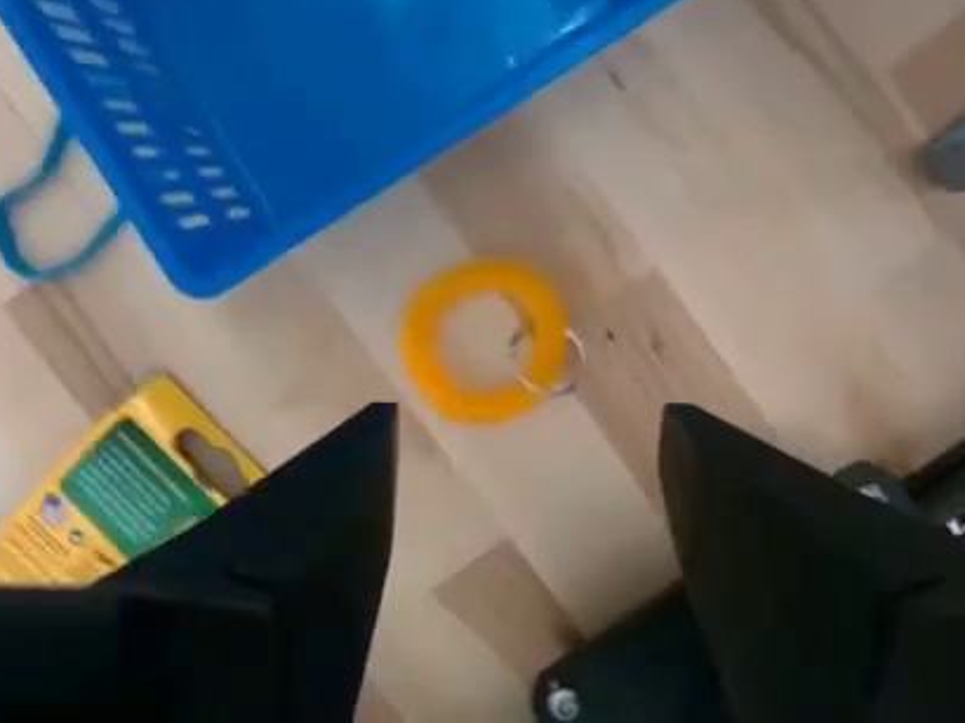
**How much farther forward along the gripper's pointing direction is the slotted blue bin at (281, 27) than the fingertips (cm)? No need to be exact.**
15 cm

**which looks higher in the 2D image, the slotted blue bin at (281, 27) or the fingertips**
The slotted blue bin at (281, 27)

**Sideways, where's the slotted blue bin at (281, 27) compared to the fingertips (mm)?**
Left 64 mm

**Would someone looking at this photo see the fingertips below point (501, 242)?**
Yes

